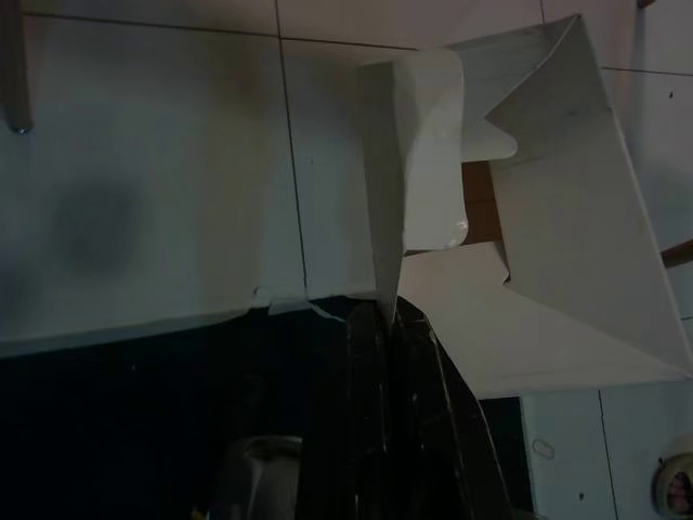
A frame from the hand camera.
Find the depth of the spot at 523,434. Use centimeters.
Maybe 82.3 centimeters.
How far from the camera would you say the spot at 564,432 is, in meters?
Maybe 0.858 meters.
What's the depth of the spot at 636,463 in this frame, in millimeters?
That's 920 millimeters.
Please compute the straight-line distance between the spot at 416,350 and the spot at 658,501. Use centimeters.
Best guess: 115.7 centimeters.
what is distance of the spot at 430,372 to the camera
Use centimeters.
Around 7.4 centimeters.
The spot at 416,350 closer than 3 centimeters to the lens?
No.
